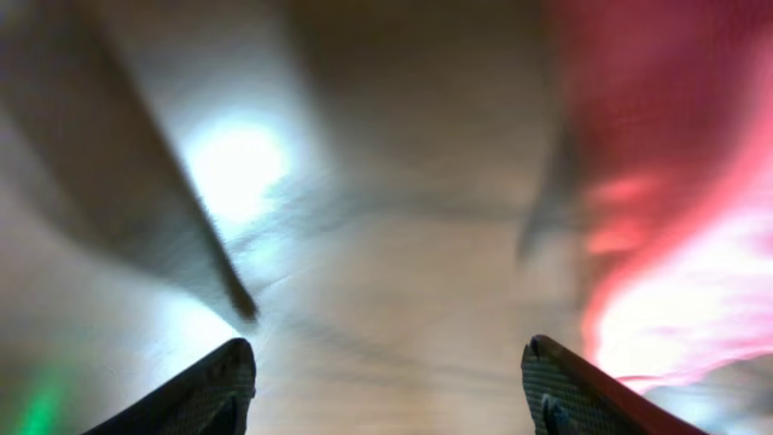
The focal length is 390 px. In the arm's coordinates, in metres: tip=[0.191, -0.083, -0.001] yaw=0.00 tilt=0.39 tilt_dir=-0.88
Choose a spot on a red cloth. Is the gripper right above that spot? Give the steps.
Red cloth: at (667, 59)
Where the gripper would land: (373, 311)
Offset right in the image ~ 0.056 m
Offset up in the image ~ 0.062 m
Image right, in the arm's axes = (cos(yaw), sin(yaw)) = (cos(0.00), sin(0.00)) = (1.000, 0.000)
Image up, in the arm's axes = (-sin(yaw), cos(yaw)) = (0.000, 1.000)
Move = offset right * image right + offset up * image up = 0.056 * (1.000, 0.000) + 0.062 * (0.000, 1.000) = (0.056, 0.062) m
Goal = tip + move = (0.191, -0.083) + (0.056, 0.062) = (0.247, -0.021) m
Distance to move = sqrt(0.056**2 + 0.062**2) = 0.084 m
Lined up (within 0.02 m)? 0.084 >= 0.02, so no
